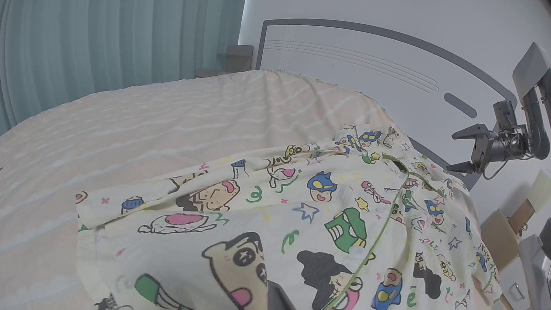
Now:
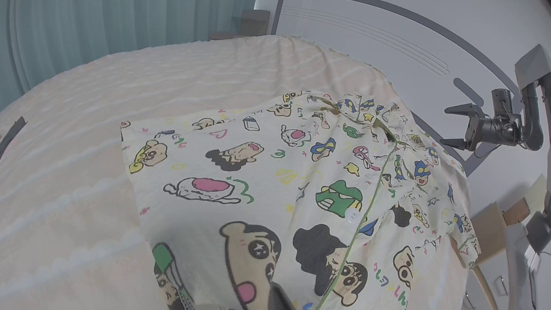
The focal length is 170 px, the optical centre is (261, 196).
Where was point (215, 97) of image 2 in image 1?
[195, 147]
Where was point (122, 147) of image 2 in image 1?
[79, 224]
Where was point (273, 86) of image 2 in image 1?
[262, 127]
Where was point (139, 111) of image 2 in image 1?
[104, 171]
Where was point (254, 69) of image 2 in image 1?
[241, 108]
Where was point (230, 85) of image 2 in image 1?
[213, 130]
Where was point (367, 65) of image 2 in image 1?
[358, 93]
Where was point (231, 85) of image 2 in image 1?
[214, 130]
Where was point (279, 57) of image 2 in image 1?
[266, 93]
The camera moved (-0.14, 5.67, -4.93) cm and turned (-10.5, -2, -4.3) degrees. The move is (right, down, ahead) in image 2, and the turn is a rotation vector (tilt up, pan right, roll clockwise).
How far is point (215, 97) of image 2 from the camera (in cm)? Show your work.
Match in image 1: (195, 147)
Lens distortion: too large to triangulate
Depth by eye: about 28.3 cm
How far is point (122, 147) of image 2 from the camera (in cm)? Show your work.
Match in image 1: (79, 224)
Lens distortion: too large to triangulate
Depth by eye: about 16.9 cm
